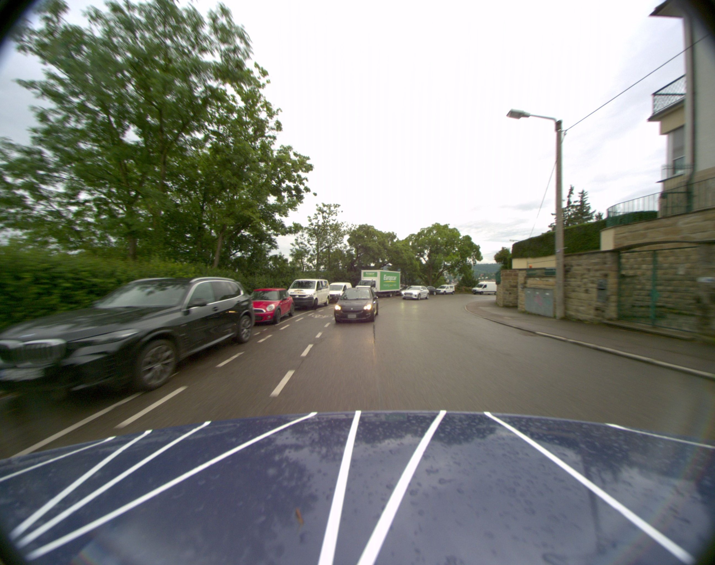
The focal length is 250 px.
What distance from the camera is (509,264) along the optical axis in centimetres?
2797

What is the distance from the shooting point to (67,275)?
6.22m

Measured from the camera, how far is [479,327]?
9.99 meters

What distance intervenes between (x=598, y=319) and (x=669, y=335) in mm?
1947

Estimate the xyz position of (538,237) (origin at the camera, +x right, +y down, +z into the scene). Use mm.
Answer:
(14911, -3990, 20859)

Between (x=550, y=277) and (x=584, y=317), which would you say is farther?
(x=550, y=277)

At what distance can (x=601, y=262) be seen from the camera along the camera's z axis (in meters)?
8.54

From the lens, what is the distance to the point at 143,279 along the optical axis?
8.29 m

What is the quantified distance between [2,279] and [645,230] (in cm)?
1917

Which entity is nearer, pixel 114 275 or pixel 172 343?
pixel 172 343

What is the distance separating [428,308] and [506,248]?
16.4m

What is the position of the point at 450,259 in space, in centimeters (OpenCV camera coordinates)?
(1557, -444, 4270)

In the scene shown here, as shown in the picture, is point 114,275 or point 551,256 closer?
point 114,275

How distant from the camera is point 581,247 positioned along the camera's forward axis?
16.2 m

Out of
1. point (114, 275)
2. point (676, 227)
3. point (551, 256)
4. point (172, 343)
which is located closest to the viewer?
point (172, 343)

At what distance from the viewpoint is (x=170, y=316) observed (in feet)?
14.6

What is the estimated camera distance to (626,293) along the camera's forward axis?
27.3 ft

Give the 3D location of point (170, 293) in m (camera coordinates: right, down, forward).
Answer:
(-3.72, 0.16, 4.94)

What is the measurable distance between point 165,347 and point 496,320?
12170 mm

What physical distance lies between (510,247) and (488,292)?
23.4 metres

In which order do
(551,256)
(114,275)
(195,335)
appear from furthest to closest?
(551,256) > (114,275) > (195,335)

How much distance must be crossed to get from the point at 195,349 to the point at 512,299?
1899 centimetres

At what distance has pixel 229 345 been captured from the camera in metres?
6.34
